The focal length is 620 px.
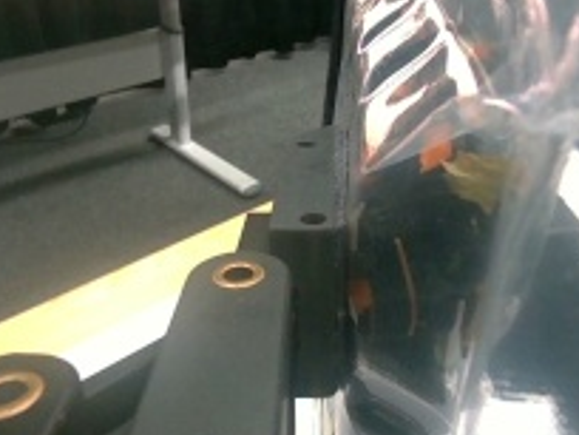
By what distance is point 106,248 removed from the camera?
5.301 ft

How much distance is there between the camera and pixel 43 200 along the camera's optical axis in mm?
1800

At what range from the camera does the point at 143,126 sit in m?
2.193

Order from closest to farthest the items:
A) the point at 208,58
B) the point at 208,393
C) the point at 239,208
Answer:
the point at 208,393
the point at 239,208
the point at 208,58

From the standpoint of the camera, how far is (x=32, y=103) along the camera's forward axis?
5.569ft

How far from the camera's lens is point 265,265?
79mm

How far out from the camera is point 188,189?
1.849 meters

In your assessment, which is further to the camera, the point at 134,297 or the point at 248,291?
the point at 134,297

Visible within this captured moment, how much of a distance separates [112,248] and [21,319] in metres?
1.187

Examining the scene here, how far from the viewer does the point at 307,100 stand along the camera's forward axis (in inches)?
93.07

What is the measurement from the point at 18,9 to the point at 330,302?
1972 millimetres

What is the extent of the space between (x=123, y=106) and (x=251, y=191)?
815 mm

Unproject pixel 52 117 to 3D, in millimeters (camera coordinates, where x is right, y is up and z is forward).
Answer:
(-779, 332, 2132)

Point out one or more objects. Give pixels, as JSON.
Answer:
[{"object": "shiny bag", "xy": [495, 143]}]

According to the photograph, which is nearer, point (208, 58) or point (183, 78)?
point (183, 78)

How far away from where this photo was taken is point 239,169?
1915 mm

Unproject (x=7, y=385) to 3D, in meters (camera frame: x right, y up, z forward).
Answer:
(-0.028, -0.017, 0.065)

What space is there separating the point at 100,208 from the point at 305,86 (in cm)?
105.8
